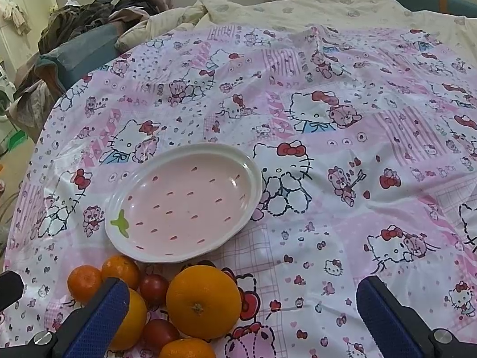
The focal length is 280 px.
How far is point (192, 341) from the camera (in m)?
0.189
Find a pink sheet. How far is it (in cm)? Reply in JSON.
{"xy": [388, 154], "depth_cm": 32.2}
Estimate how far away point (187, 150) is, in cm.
38.9
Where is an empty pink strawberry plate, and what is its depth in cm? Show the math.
Location: (246, 172)
Edge pixels: (110, 240), (257, 167)
Apparent size = √((257 - 110)² + (240 - 167)²) = 164 px
Actual size ≈ 19.5 cm
Distance from the camera = focal length × actual size / apparent size = 280 × 19.5 / 164 = 33.3 cm
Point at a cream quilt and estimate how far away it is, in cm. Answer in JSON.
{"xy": [344, 7], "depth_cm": 94.4}
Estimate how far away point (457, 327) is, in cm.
16.0
